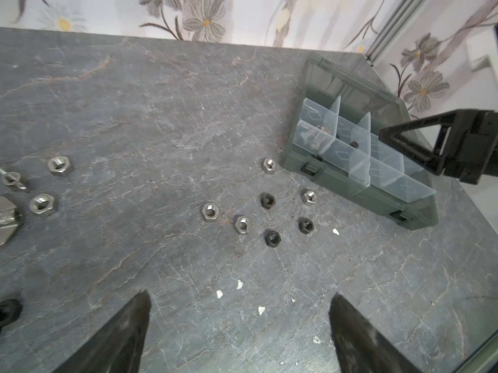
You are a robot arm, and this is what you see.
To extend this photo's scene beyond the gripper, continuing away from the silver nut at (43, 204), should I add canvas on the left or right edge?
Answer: right
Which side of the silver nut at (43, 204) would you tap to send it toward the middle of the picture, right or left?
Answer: left
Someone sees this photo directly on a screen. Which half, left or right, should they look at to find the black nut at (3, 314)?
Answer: left
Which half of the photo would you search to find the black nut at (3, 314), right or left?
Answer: left
